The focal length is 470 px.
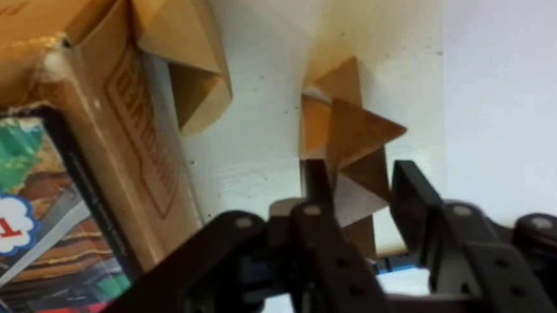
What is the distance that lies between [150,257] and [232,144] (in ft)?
0.200

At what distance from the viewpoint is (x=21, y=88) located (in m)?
0.122

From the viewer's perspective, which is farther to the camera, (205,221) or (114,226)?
(205,221)

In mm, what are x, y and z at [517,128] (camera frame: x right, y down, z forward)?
(103, -12, 202)

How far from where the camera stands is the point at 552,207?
23.2 cm

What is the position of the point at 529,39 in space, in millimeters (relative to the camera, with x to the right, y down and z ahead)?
(95, -44, 177)

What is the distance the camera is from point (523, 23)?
0.173m

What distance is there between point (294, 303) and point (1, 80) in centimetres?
9.5

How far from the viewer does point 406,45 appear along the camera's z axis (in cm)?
17.6

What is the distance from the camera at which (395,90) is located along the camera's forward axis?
0.188 m

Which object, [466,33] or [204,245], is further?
[466,33]

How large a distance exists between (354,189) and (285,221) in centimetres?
3.8

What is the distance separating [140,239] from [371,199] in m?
0.080

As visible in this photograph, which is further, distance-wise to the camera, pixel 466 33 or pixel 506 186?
pixel 506 186

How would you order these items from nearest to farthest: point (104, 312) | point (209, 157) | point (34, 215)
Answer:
point (104, 312)
point (34, 215)
point (209, 157)

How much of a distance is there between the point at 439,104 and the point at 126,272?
136 mm

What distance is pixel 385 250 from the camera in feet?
0.809

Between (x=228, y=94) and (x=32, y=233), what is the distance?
74 mm

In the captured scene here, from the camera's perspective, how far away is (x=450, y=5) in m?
0.167

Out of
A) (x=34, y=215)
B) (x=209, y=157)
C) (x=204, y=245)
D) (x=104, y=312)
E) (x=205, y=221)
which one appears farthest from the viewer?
(x=205, y=221)

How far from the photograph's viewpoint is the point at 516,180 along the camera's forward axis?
220mm

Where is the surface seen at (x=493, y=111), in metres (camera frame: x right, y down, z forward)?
(0.090, -0.019, 0.196)

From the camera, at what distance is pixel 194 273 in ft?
0.328
